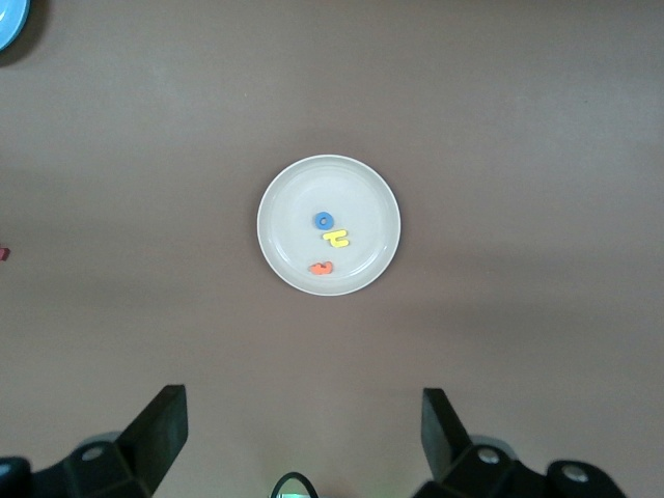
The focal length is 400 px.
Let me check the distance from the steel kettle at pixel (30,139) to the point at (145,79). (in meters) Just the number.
no steel kettle in view

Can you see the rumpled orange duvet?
no

Is the point at (132,412) set back farther from the camera than the point at (170,134)?
yes

Compute the depth of the point at (561,429) in camera coordinates. (in meters) Just the number.
0.650

I want to know how far the beige plate is from the camera. (in meters) Just the number.
0.559

